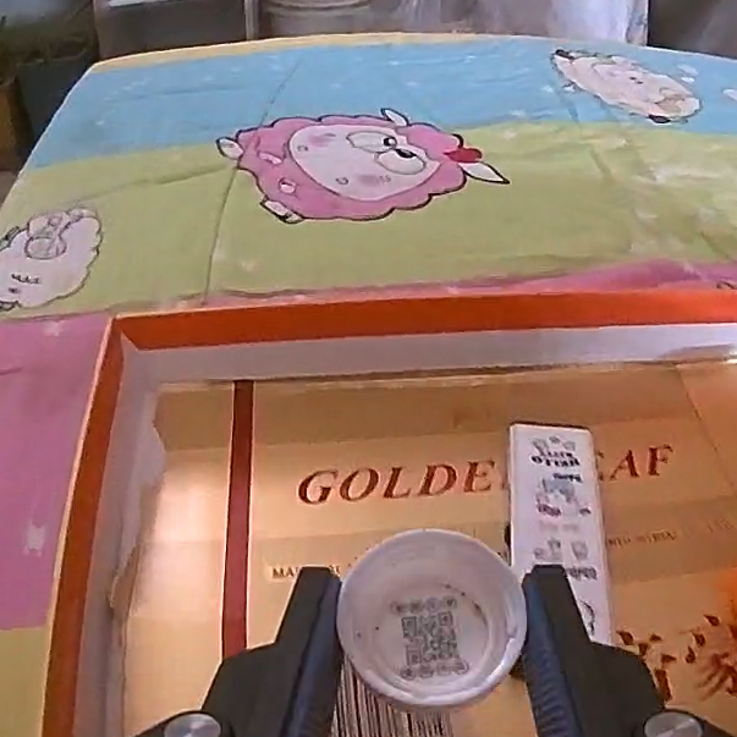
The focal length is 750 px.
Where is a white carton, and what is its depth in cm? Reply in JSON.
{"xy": [556, 520], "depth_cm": 19.1}
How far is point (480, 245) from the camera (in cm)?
30.1
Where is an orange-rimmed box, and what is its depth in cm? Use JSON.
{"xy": [83, 520], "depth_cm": 17.1}
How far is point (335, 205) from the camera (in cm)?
31.5
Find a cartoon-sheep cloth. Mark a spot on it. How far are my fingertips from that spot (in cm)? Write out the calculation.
Where the fingertips would meet: at (433, 590), depth: about 13.1 cm
Cartoon-sheep cloth: at (444, 177), depth: about 33.6 cm
Ahead = object depth - fingertip depth = 33.6 - 13.1 = 20.5 cm
Right of the fingertips: about 0.4 cm
Down from the fingertips: about -13.4 cm
Distance = sqrt(ahead^2 + right^2 + down^2) = sqrt(20.5^2 + 0.4^2 + (-13.4)^2) = 24.5 cm
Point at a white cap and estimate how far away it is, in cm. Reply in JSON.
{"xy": [432, 632], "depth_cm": 11.5}
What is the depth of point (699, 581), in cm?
19.2
